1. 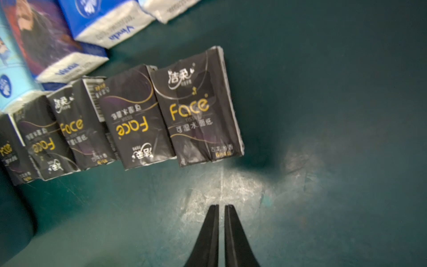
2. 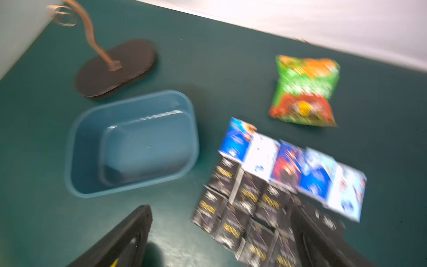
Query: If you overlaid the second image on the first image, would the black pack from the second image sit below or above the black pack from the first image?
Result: Below
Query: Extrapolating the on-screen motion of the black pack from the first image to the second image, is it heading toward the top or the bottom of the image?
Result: The bottom
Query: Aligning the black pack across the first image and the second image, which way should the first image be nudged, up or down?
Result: Down
